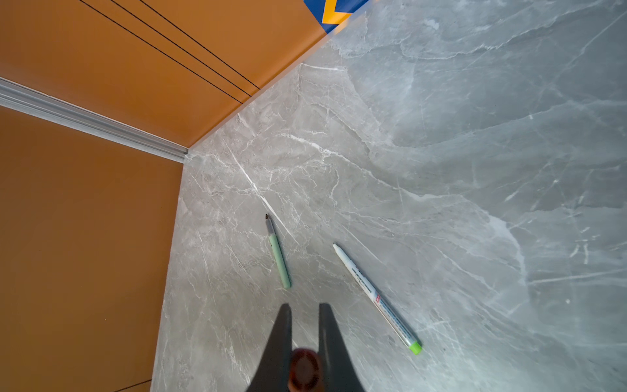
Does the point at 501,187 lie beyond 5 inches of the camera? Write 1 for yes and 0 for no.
1
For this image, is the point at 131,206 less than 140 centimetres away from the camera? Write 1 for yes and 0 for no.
1
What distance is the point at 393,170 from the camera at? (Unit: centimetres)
About 26.1 centimetres
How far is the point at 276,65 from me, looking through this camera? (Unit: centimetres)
About 47.4 centimetres
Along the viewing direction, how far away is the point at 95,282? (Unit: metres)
About 0.546 metres
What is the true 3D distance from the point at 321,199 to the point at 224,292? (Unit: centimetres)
About 26.8 centimetres
